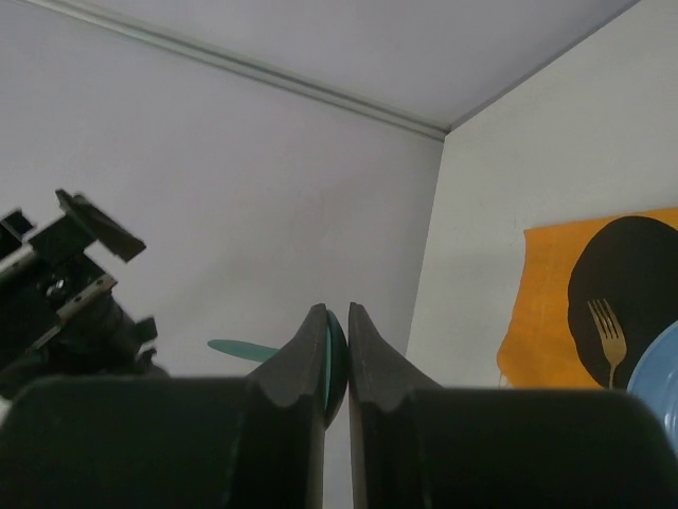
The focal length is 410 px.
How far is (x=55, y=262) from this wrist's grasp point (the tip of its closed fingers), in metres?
0.29

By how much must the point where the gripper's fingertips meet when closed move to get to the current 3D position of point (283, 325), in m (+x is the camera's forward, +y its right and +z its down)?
(0.643, -0.107, 0.107)

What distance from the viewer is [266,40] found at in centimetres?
69.4

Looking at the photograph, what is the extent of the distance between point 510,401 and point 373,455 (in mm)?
26

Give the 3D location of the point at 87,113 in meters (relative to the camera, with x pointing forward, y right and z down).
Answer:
(0.710, -0.439, -0.253)

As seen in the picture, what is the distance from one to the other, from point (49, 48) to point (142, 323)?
57.9 cm

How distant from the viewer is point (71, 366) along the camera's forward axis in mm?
379

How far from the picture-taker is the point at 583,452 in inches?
1.17

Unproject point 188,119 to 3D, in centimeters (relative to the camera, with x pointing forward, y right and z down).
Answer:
(75.4, -27.9, -25.8)

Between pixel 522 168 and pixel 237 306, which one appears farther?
pixel 237 306

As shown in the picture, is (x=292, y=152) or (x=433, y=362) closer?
(x=433, y=362)

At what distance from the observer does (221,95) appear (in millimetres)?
769

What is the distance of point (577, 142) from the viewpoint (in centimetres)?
47.6

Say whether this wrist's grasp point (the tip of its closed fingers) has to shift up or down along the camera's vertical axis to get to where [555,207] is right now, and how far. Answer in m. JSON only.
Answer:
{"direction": "up", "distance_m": 0.080}

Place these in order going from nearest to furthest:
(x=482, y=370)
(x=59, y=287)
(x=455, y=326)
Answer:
(x=59, y=287) → (x=482, y=370) → (x=455, y=326)

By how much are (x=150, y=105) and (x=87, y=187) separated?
0.598 feet

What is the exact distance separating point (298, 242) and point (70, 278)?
0.49 metres

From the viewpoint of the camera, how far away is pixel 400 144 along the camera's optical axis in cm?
86.3

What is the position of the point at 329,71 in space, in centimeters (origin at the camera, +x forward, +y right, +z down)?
(74.5, -1.8, -34.1)

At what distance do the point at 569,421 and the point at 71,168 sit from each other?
0.84 m

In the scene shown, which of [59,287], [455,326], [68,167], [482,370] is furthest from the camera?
[68,167]

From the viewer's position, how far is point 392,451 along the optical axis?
0.04 metres

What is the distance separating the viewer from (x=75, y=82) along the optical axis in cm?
70.6

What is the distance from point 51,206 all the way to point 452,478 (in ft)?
2.75

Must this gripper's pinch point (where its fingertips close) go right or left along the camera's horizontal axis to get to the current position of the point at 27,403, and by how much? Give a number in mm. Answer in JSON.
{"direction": "left", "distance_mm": 24}

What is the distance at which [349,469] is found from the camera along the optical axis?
82.1 centimetres

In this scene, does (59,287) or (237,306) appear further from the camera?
(237,306)
